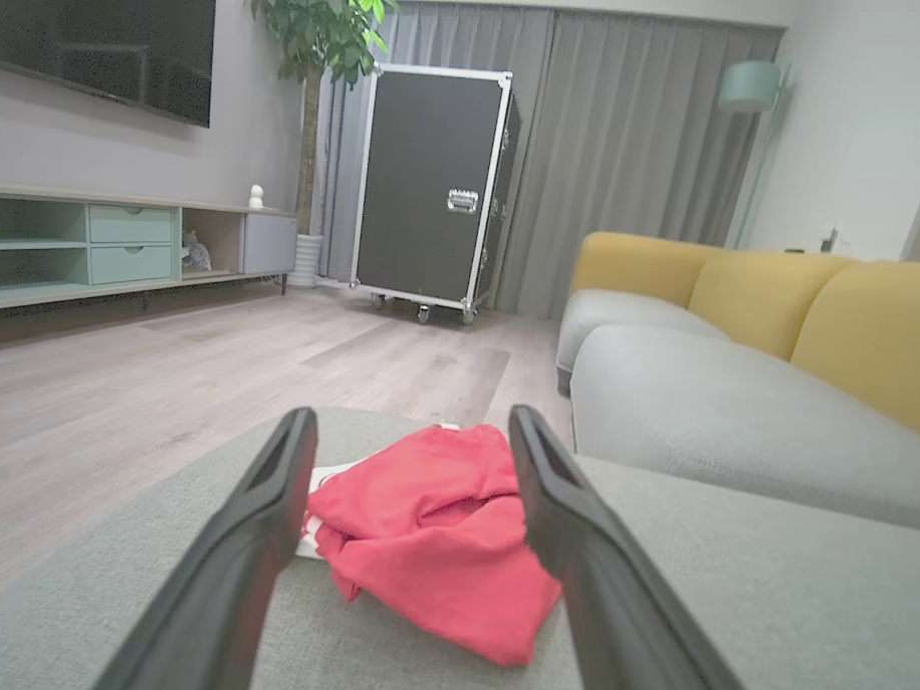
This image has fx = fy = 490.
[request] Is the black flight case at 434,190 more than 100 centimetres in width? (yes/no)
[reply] No.
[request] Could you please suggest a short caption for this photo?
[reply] Gripper reaching for crumpled fabric
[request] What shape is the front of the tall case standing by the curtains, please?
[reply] An upright rectangle
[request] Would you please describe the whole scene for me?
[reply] This is a living room with pale wood-look flooring, grey curtains and a yellow and light grey sofa on the right. A tall black case on wheels stands near a potted plant, with a wall-mounted screen and a low cabinet on the left. In the foreground, two dark gripper fingers are on either side of a crumpled red and white cloth lying on a grey fabric surface.
